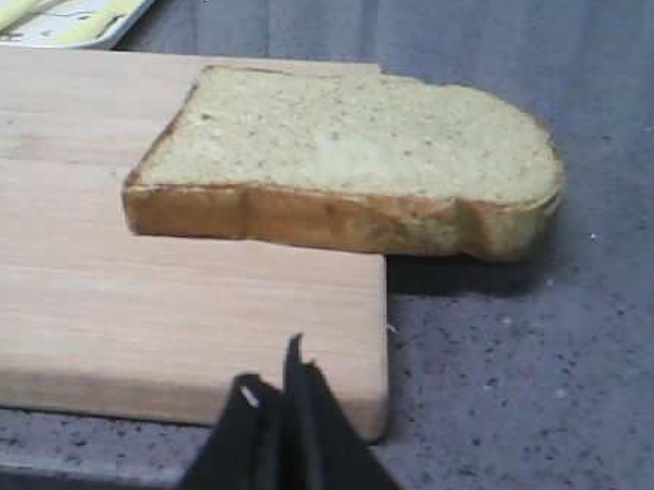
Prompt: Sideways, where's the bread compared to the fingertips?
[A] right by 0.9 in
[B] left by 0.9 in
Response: [A]

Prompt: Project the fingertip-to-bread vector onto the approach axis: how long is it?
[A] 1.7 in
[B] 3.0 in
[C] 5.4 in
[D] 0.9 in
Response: [C]

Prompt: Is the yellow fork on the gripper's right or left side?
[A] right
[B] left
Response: [B]

